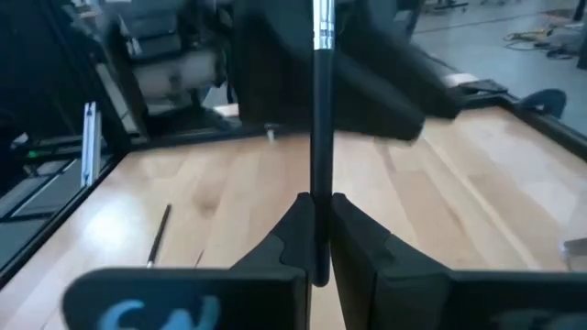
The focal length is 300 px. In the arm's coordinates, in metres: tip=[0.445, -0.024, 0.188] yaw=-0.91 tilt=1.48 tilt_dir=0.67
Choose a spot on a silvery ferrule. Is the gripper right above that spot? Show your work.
Silvery ferrule: at (321, 32)
Spot straight below the gripper: (321, 212)
Error right in the image ≈ 0.007 m
Error up in the image ≈ 0.021 m
Image right, in the arm's axes = (cos(yaw), sin(yaw)) = (cos(-0.91), sin(-0.91)) = (0.614, -0.790)
Image up, in the arm's axes = (-sin(yaw), cos(yaw)) = (0.790, 0.614)
Move = error right × image right + error up × image up = 0.007 × (0.614, -0.790) + 0.021 × (0.790, 0.614) = (0.021, 0.007) m
New position = tip + move = (0.445, -0.024) + (0.021, 0.007) = (0.466, -0.017) m
Distance to move = √(0.021² + 0.007²) = 0.022 m
Lined up (within 0.02 m)? 0.022 ≥ 0.02, so no
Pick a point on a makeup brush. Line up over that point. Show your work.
Makeup brush: at (321, 110)
Spot straight below the gripper: (321, 212)
Error right in the image ≈ 0.004 m
Error up in the image ≈ 0.012 m
Image right, in the arm's axes = (cos(yaw), sin(yaw)) = (cos(-0.91), sin(-0.91)) = (0.614, -0.790)
Image up, in the arm's axes = (-sin(yaw), cos(yaw)) = (0.790, 0.614)
Move = error right × image right + error up × image up = 0.004 × (0.614, -0.790) + 0.012 × (0.790, 0.614) = (0.012, 0.004) m
New position = tip + move = (0.445, -0.024) + (0.012, 0.004) = (0.457, -0.020) m
Distance to move = √(0.012² + 0.004²) = 0.013 m
Lined up to begin with (within 0.02 m)? 0.013 < 0.02, so yes
